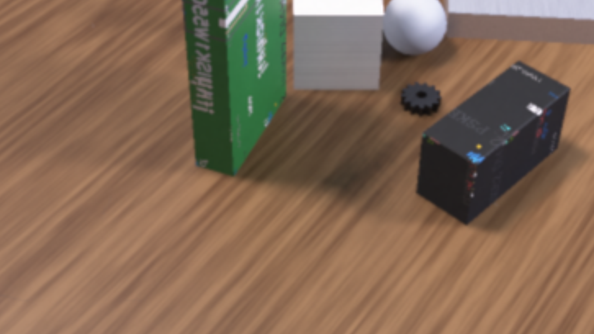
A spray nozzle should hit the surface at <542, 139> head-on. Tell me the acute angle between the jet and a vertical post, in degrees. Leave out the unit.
90
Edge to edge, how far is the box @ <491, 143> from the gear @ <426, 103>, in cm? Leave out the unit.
3.5
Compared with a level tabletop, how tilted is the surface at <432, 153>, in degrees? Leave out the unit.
90
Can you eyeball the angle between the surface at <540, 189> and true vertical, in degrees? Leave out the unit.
90
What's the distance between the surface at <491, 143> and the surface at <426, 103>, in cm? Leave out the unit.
9.0
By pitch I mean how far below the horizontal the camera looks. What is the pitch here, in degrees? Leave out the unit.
44
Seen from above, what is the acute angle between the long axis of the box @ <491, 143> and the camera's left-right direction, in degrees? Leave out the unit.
46
